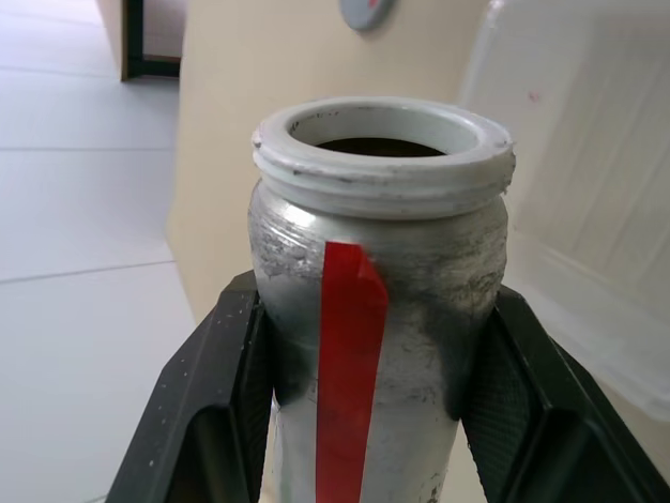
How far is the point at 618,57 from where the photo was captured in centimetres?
16.7

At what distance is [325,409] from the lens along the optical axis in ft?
0.24

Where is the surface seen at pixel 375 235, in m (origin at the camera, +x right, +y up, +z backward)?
(0.005, 0.002, -0.058)

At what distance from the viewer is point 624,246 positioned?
0.17 m

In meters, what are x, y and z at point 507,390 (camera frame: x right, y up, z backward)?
(0.027, -0.022, -0.066)

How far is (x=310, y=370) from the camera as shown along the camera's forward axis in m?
0.07

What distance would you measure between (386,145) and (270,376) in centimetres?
4.8

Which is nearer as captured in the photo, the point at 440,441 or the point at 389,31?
the point at 440,441

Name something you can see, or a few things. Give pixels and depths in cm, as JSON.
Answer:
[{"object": "red strip", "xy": [350, 347], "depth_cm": 6.4}]

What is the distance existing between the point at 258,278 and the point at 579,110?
0.18 meters

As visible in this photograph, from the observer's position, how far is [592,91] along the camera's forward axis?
0.18 meters

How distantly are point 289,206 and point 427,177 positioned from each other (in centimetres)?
2.0

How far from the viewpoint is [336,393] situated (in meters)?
0.07

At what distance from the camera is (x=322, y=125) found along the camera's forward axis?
7.4 cm

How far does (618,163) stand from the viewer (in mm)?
170

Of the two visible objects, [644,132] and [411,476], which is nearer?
[411,476]

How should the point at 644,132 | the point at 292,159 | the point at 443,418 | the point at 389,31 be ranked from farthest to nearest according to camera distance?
the point at 389,31 > the point at 644,132 > the point at 443,418 > the point at 292,159
